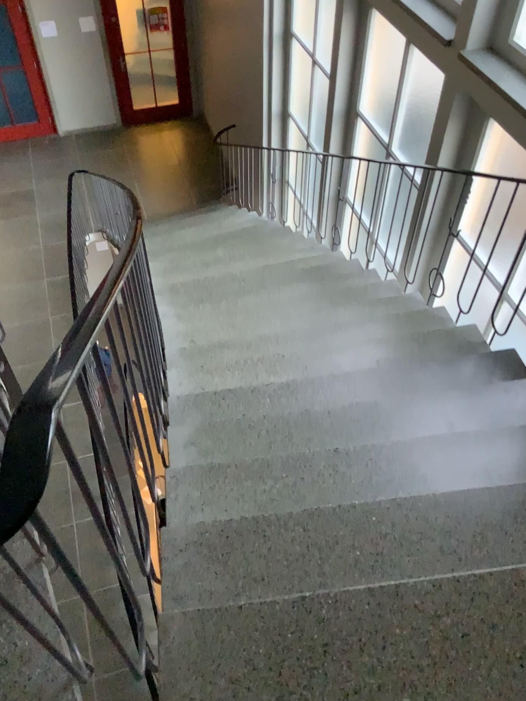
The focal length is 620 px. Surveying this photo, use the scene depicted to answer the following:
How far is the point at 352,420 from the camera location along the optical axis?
240 centimetres

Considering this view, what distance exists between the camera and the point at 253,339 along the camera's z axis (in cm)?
338

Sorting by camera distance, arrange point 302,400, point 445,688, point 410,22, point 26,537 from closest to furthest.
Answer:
point 26,537 → point 445,688 → point 302,400 → point 410,22

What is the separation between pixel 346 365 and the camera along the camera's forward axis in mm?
2916

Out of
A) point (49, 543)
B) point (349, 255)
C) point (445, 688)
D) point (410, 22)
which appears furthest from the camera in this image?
point (349, 255)

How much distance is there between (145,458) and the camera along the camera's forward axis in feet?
5.59

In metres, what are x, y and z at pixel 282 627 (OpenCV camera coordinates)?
(0.04, 0.62, 1.39)

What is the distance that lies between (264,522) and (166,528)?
285 mm

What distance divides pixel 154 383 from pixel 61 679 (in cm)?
93

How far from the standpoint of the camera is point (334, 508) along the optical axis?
1820mm

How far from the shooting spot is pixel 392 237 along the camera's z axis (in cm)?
442

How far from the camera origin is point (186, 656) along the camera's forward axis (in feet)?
4.43

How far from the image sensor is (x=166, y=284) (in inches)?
185

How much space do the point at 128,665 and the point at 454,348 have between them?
7.61 feet

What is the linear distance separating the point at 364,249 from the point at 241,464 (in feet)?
9.85

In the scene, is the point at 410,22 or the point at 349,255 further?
the point at 349,255

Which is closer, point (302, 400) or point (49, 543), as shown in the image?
point (49, 543)

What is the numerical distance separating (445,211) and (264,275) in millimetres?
1466

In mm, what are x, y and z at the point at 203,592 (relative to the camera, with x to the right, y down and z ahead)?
(-152, 622, 1583)

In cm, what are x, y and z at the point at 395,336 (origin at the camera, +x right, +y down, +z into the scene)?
(70, -7, 325)

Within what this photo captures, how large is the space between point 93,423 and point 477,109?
10.6 feet

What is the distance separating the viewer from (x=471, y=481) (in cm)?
198
